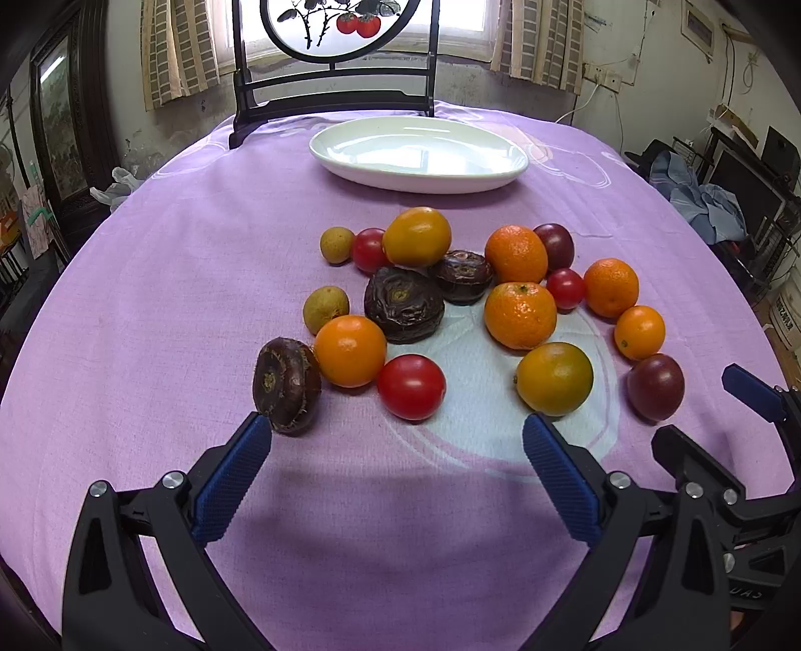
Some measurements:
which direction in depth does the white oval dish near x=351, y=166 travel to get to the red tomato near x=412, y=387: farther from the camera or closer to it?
Closer

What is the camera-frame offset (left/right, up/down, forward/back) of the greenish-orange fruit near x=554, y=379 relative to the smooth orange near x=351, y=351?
Right: 9.2 centimetres, down: 1.3 centimetres, back: 0.8 centimetres

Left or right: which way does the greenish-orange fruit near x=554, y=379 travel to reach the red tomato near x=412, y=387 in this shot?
Left

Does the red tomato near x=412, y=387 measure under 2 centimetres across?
No

